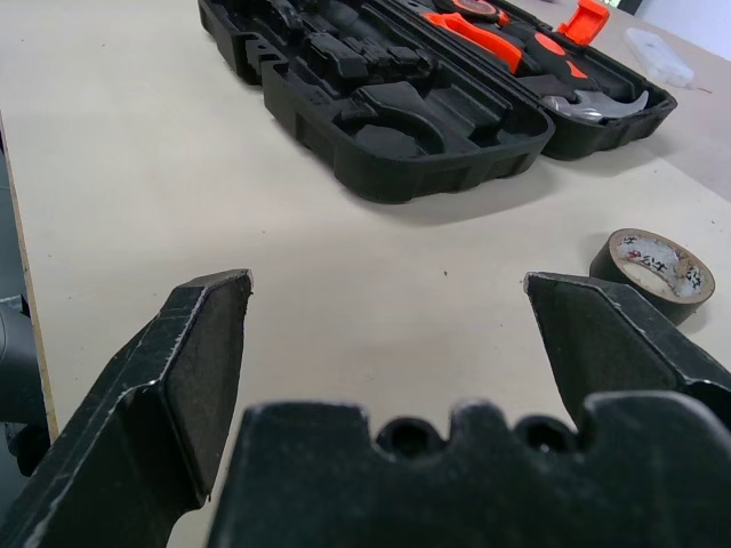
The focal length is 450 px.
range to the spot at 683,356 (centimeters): 6.1
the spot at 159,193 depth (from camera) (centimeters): 19.2
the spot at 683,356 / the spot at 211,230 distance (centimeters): 16.4
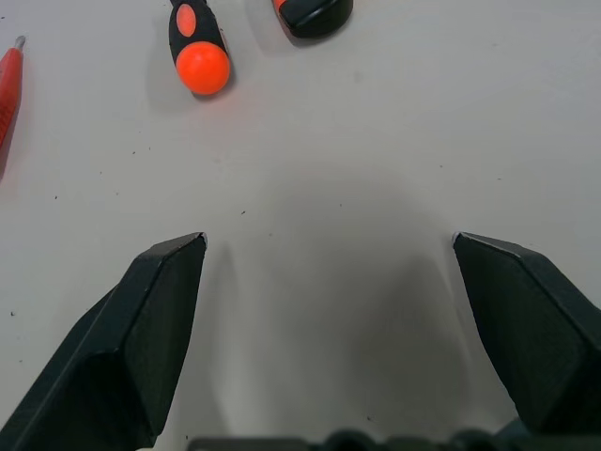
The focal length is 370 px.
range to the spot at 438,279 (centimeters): 10.6
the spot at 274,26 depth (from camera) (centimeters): 17.3
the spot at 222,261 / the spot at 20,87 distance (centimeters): 16.3
